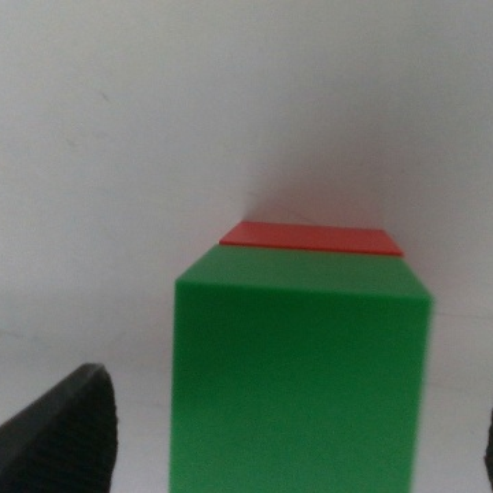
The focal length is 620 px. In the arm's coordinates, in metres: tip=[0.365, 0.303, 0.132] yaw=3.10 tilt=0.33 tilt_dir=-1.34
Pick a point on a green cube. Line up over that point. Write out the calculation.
Green cube: pixel (300, 369)
Spot straight below the gripper: (297, 413)
Error right in the picture ≈ 0.000 m
Error up in the picture ≈ 0.009 m
Picture right, in the arm's axes = (cos(yaw), sin(yaw)) = (cos(3.10), sin(3.10)) = (-0.999, 0.042)
Picture up, in the arm's axes = (-sin(yaw), cos(yaw)) = (-0.042, -0.999)
Move = error right × picture right + error up × picture up = 0.000 × (-0.999, 0.042) + 0.009 × (-0.042, -0.999) = (0.000, -0.009) m
Target = tip + move = (0.365, 0.303) + (0.000, -0.009) = (0.365, 0.294) m
Length of the move = √(0.000² + (-0.009)²) = 0.009 m
Lined up before the move (within 0.02 m)? 0.009 < 0.02, so yes
